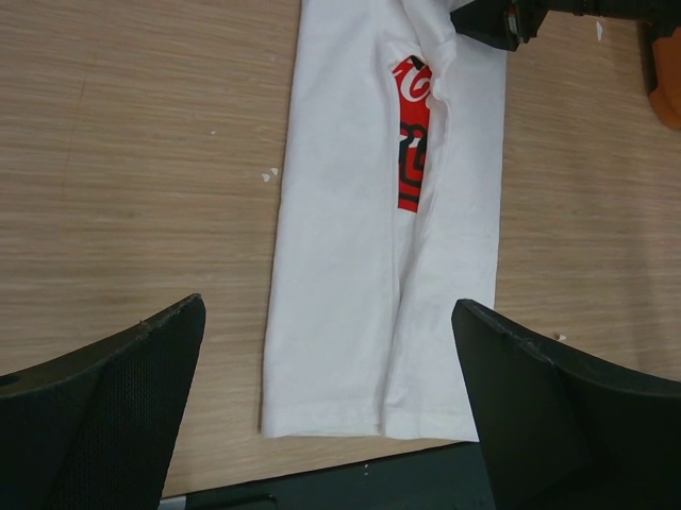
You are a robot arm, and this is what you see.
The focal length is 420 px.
Taking 0.63 metres as the threshold, is the spot at pixel (x=235, y=261) beyond it from the camera? Yes or no?
no
Between the spot at pixel (x=252, y=134) and the spot at pixel (x=559, y=372), which is at greater depth?
spot at pixel (x=252, y=134)
What's the extra depth of the spot at pixel (x=620, y=322) beyond the spot at pixel (x=211, y=57), in m? Leave out the unit.
0.146
The spot at pixel (x=590, y=485) is it farther from camera than the spot at pixel (x=132, y=225)? Yes or no?
no
how far is the spot at pixel (x=235, y=261) from the spot at pixel (x=211, y=57) in real life
I need it in m. Leave out the unit.
0.186
